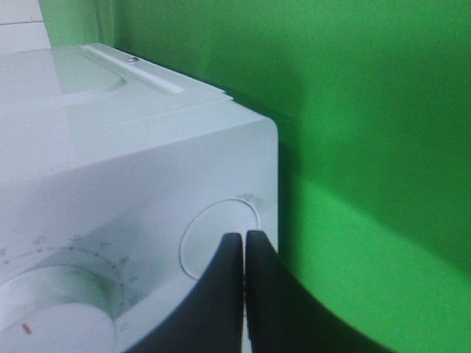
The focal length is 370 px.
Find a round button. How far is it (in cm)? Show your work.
Location: (228, 216)
Endpoints: (180, 261), (248, 204)
Span in pixels = sqrt((248 - 180)^2 + (261 - 204)^2) = 89 px
Real span: about 3.1 cm
Depth = focal length * real span / span in pixels = 370 * 3.1 / 89 = 12.9 cm
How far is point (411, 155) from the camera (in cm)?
10.5
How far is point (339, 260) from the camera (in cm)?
14.6
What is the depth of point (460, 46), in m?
0.086
